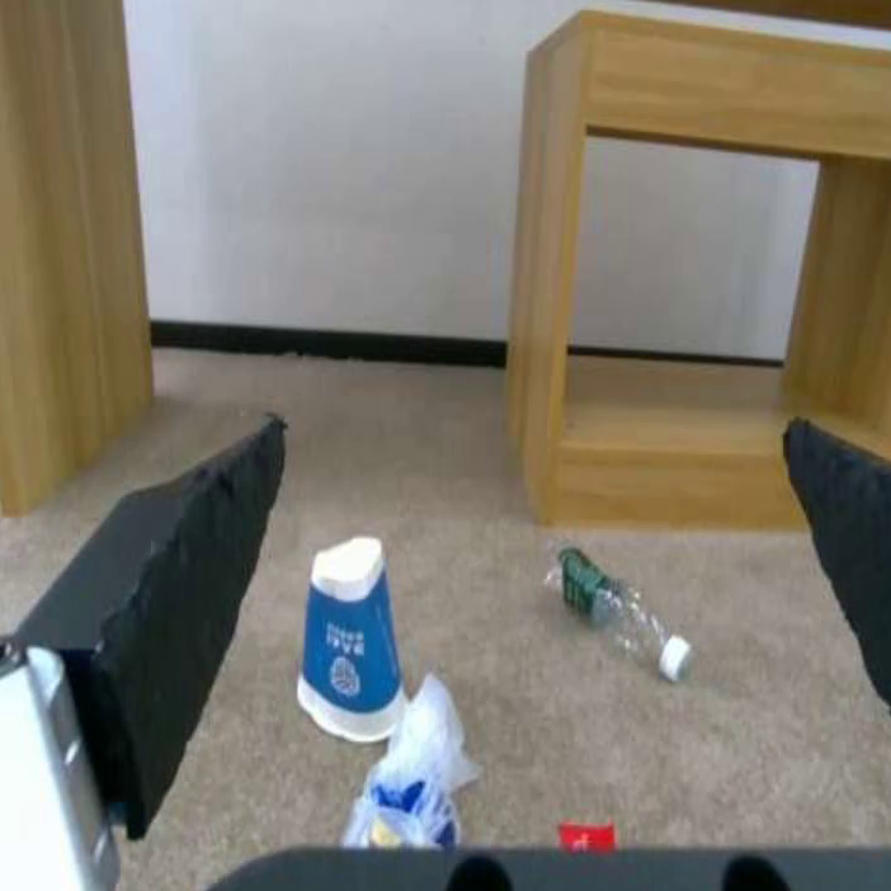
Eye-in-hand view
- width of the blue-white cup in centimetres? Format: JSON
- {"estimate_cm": 8.1}
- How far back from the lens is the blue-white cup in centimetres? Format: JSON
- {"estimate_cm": 50.1}
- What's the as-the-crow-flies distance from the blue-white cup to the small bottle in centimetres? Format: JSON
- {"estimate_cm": 28.7}
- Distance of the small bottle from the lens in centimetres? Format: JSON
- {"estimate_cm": 63.7}
